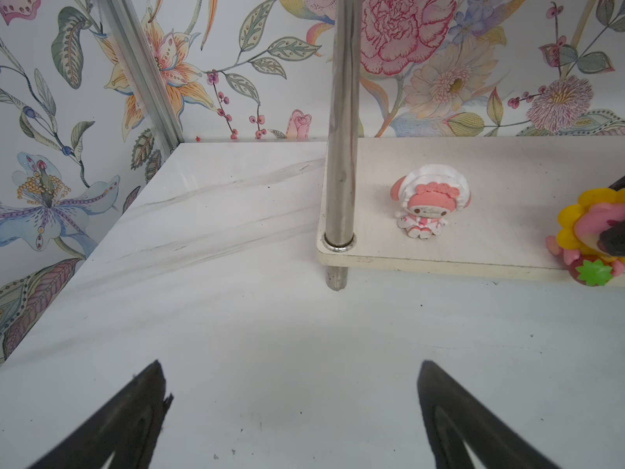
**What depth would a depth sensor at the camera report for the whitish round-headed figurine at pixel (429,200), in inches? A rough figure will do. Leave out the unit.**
8

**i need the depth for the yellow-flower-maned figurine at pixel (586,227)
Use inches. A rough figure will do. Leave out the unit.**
8

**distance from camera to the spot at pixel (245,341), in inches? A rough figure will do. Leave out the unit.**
10

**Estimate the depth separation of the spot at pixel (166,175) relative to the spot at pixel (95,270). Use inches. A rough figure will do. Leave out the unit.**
5

